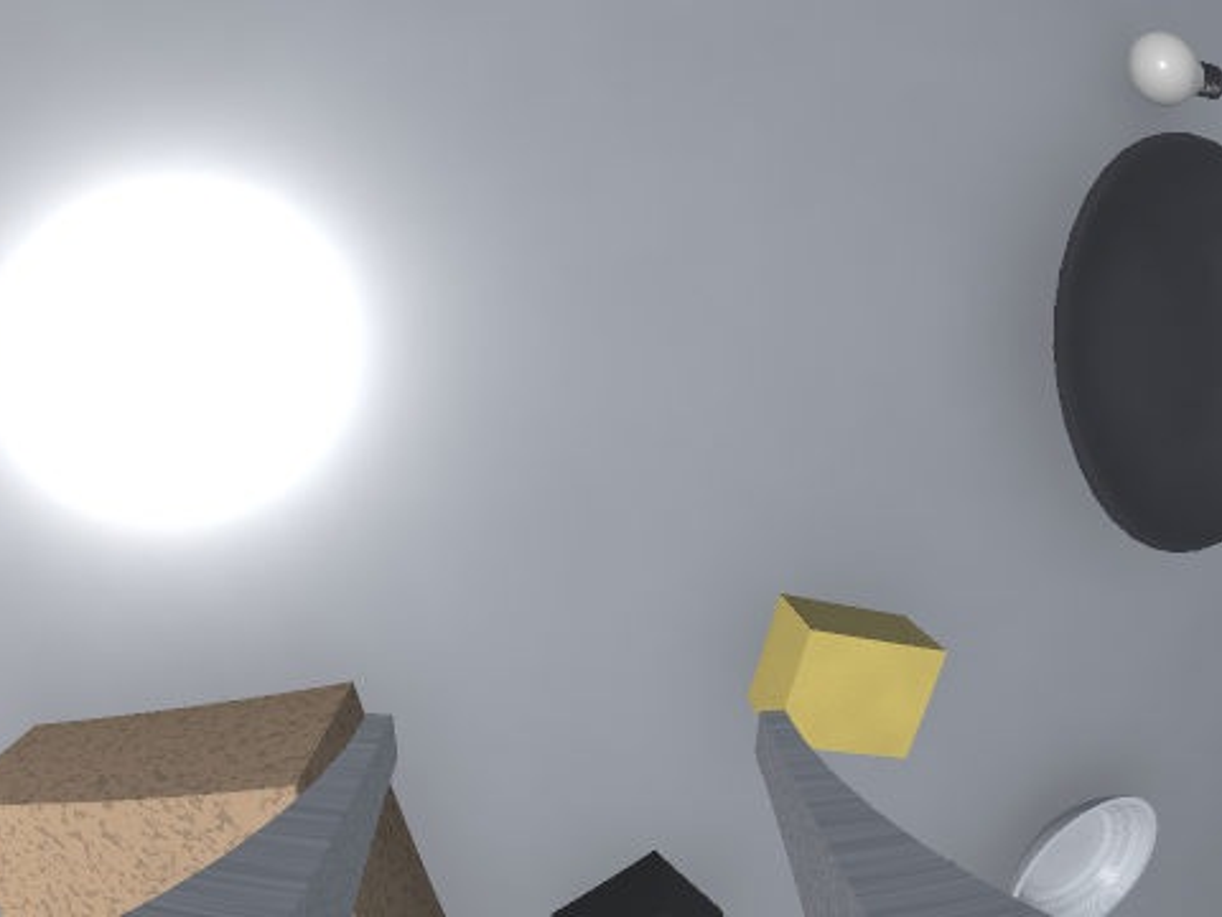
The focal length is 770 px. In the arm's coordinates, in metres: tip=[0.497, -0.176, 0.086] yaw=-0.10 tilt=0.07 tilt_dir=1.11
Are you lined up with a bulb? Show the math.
Bulb: pixel (1172, 72)
Spot straight below the gripper: (567, 578)
Offset right in the picture ≈ 0.208 m
Offset up in the picture ≈ 0.172 m
Picture right, in the arm's axes = (cos(yaw), sin(yaw)) = (cos(-0.10), sin(-0.10)) = (0.995, -0.100)
Picture up, in the arm's axes = (-sin(yaw), cos(yaw)) = (0.100, 0.995)
Move = offset right · picture right + offset up · picture up = 0.208 · (0.995, -0.100) + 0.172 · (0.100, 0.995) = (0.224, 0.150) m
New position = tip + move = (0.497, -0.176) + (0.224, 0.150) = (0.721, -0.026) m
Distance to move = √(0.224² + 0.150²) = 0.270 m
Lined up (within 0.02 m)? 0.270 ≥ 0.02, so no
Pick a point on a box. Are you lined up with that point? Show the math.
Box: pixel (164, 803)
Spot straight below the gripper: (567, 578)
Offset right in the picture ≈ -0.109 m
Offset up in the picture ≈ -0.045 m
Picture right, in the arm's axes = (cos(yaw), sin(yaw)) = (cos(-0.10), sin(-0.10)) = (0.995, -0.100)
Picture up, in the arm's axes = (-sin(yaw), cos(yaw)) = (0.100, 0.995)
Move = offset right · picture right + offset up · picture up = -0.109 · (0.995, -0.100) + (-0.045) · (0.100, 0.995) = (-0.113, -0.034) m
New position = tip + move = (0.497, -0.176) + (-0.113, -0.034) = (0.384, -0.210) m
Distance to move = √((-0.113)² + (-0.034)²) = 0.118 m
Lined up (within 0.02 m)? 0.118 ≥ 0.02, so no
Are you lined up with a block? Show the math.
Block: pixel (846, 676)
Spot straight below the gripper: (567, 578)
Offset right in the picture ≈ 0.080 m
Offset up in the picture ≈ -0.022 m
Picture right, in the arm's axes = (cos(yaw), sin(yaw)) = (cos(-0.10), sin(-0.10)) = (0.995, -0.100)
Picture up, in the arm's axes = (-sin(yaw), cos(yaw)) = (0.100, 0.995)
Move = offset right · picture right + offset up · picture up = 0.080 · (0.995, -0.100) + (-0.022) · (0.100, 0.995) = (0.077, -0.030) m
New position = tip + move = (0.497, -0.176) + (0.077, -0.030) = (0.574, -0.206) m
Distance to move = √(0.077² + (-0.030)²) = 0.083 m
Lined up (within 0.02 m)? 0.083 ≥ 0.02, so no
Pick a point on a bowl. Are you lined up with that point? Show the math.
Bowl: pixel (1182, 342)
Spot straight below the gripper: (567, 578)
Offset right in the picture ≈ 0.227 m
Offset up in the picture ≈ 0.077 m
Picture right, in the arm's axes = (cos(yaw), sin(yaw)) = (cos(-0.10), sin(-0.10)) = (0.995, -0.100)
Picture up, in the arm's axes = (-sin(yaw), cos(yaw)) = (0.100, 0.995)
Move = offset right · picture right + offset up · picture up = 0.227 · (0.995, -0.100) + 0.077 · (0.100, 0.995) = (0.234, 0.054) m
New position = tip + move = (0.497, -0.176) + (0.234, 0.054) = (0.731, -0.122) m
Distance to move = √(0.234² + 0.054²) = 0.240 m
Lined up (within 0.02 m)? 0.240 ≥ 0.02, so no
